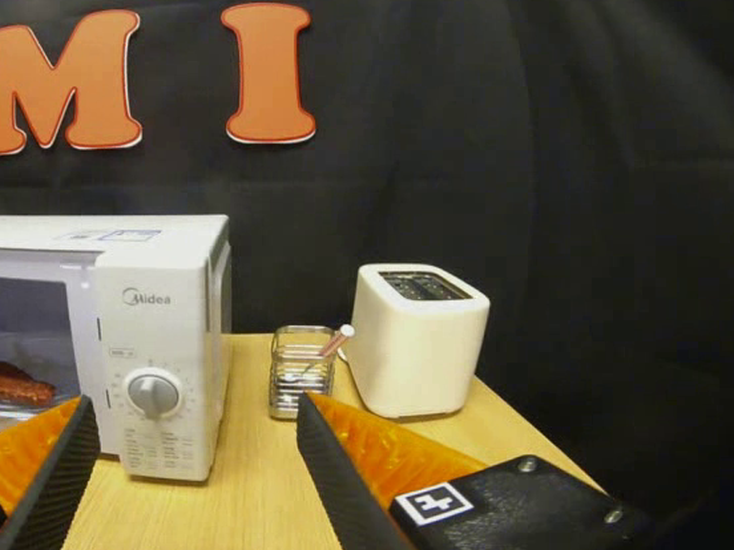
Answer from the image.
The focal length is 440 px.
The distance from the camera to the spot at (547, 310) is 787 mm.
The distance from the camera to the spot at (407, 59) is 710 mm.
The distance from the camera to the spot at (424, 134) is 750 mm.
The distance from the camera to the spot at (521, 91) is 791 mm.
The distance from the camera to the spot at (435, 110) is 746 mm.
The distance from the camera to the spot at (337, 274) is 766 mm.
